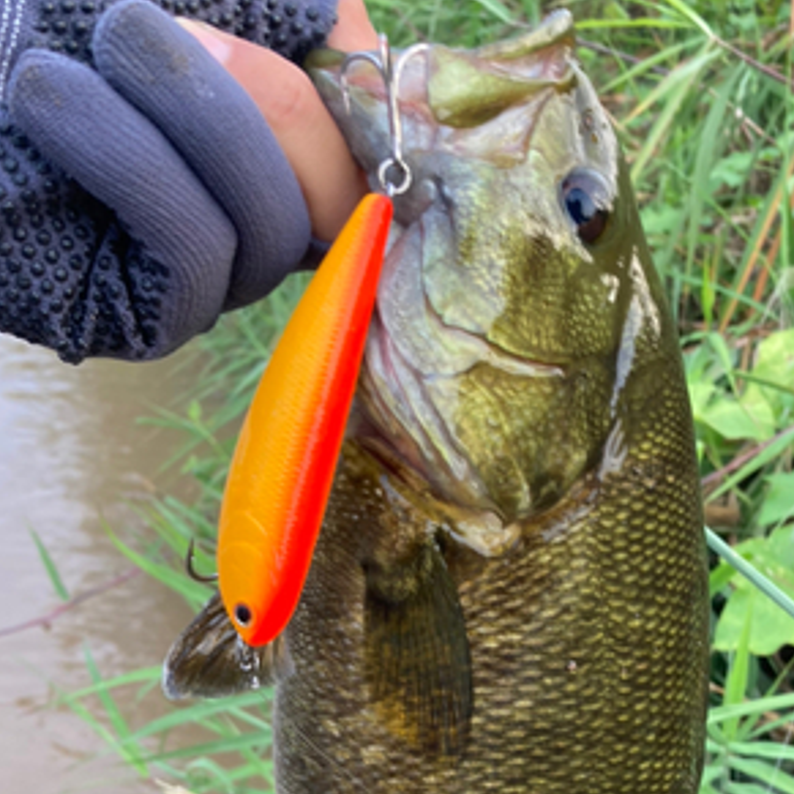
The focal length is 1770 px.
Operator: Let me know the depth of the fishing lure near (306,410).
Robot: The depth is 13.2 in.
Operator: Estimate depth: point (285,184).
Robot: It's about 14.2 in away.
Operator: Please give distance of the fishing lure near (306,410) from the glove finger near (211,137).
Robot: roughly 2.4 in
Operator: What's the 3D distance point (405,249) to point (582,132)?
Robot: About 1.9 in, straight-line.
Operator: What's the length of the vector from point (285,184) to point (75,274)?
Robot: Close to 1.9 in.
